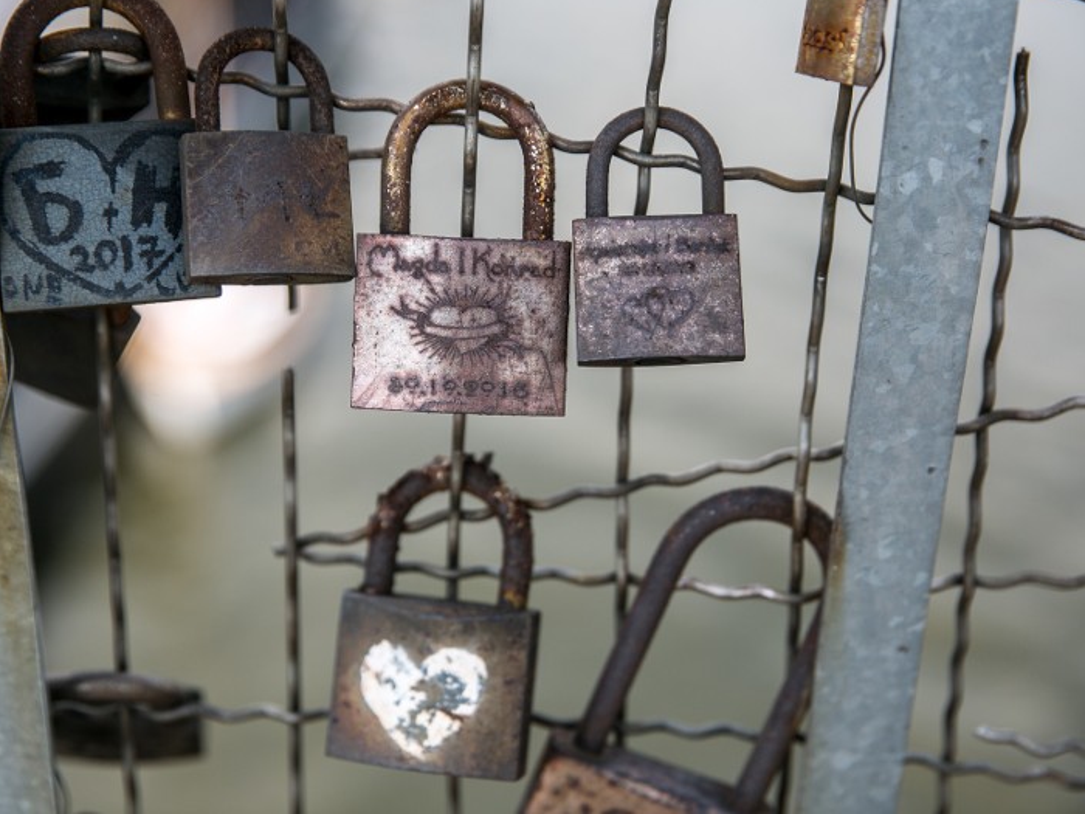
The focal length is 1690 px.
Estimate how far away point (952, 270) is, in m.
0.370
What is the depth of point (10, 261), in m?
0.380
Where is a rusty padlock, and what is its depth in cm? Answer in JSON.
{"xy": [89, 172], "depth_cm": 37.6}
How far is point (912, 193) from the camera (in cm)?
36.6
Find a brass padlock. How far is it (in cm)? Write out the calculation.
Location: (462, 289)
Edges: (453, 413), (484, 81)
Size in the image = sqrt((484 - 453)**2 + (413 - 81)**2) = 333 px
Actual size ~ 7.4 cm
Distance from the camera = focal length * actual size / size in the image = 1690 * 7.4 / 333 = 37.6 cm
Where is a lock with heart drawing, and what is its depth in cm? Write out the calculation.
Location: (436, 650)
Edges: (423, 768), (467, 458)
Size in the image = sqrt((467 - 423)**2 + (768 - 458)**2) = 313 px
Actual size ~ 7.6 cm
Distance from the camera = focal length * actual size / size in the image = 1690 * 7.6 / 313 = 41.0 cm
